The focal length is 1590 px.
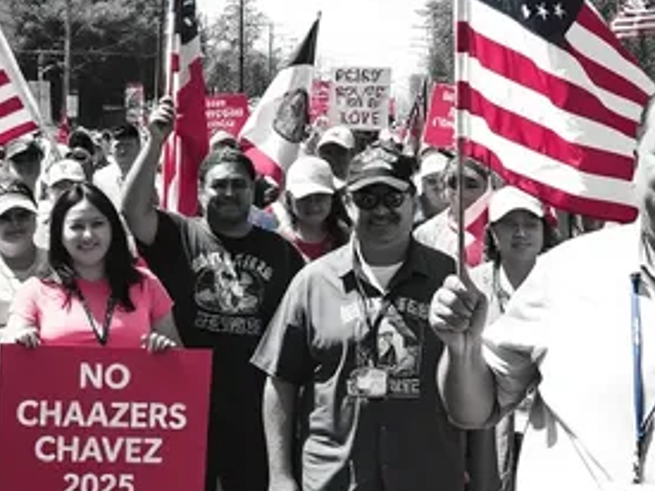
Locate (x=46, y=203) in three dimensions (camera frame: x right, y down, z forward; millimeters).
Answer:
(-1627, -239, 9292)

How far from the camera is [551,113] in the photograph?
4178 millimetres

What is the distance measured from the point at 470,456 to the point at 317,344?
0.94 m

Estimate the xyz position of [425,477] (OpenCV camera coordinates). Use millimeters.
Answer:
(333, 793, 5404)

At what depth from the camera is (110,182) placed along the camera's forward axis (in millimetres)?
11868

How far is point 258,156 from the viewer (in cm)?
1094

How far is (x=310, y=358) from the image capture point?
18.5ft

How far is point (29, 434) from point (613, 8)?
1319 inches

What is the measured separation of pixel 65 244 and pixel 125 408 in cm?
74

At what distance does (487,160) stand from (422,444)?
1507 mm

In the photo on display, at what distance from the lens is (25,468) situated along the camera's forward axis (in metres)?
6.07

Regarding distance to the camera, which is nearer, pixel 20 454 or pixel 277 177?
pixel 20 454

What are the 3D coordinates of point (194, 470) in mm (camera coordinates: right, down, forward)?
(-513, 866, 6112)

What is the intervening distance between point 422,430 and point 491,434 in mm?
757

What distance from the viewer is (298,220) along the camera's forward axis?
8.29 metres

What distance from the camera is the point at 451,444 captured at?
5.47 metres

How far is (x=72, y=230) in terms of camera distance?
21.0 feet

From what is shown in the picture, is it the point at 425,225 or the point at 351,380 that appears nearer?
the point at 351,380

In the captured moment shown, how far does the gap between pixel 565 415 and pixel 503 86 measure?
46.4 inches

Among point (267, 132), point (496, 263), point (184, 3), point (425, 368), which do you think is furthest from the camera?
point (267, 132)

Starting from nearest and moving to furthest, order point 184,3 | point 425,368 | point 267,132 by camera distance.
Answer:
point 425,368, point 184,3, point 267,132

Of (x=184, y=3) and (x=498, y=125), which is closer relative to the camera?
(x=498, y=125)

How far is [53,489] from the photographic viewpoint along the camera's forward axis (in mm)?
6052
